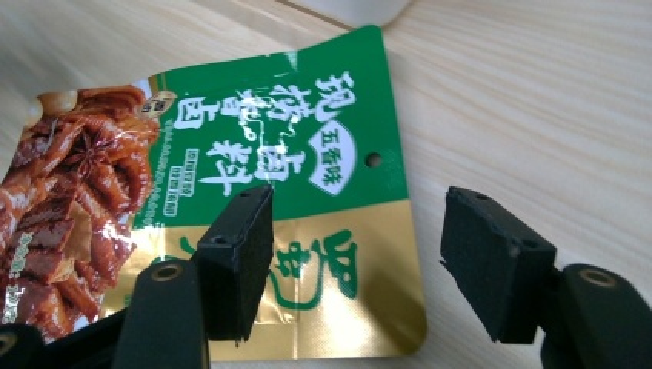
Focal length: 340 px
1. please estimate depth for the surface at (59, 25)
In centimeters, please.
About 26.8 cm.
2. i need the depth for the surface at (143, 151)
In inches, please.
About 7.1 in.
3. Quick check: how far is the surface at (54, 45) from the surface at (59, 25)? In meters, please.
About 0.024 m.
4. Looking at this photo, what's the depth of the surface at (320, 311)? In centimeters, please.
About 13.8 cm.
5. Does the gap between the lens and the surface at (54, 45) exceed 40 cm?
No.
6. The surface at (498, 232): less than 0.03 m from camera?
No.
